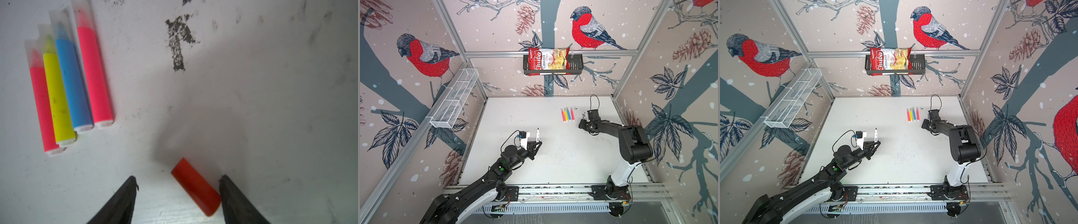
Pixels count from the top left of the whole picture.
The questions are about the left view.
Measured left/right from the fingertips, the solid red pen cap near (x=195, y=187) sits 14 millimetres to the right.
In the wrist view, the vertical jog that puts the tool tip in line with the solid red pen cap near (x=195, y=187) is 7 millimetres down.
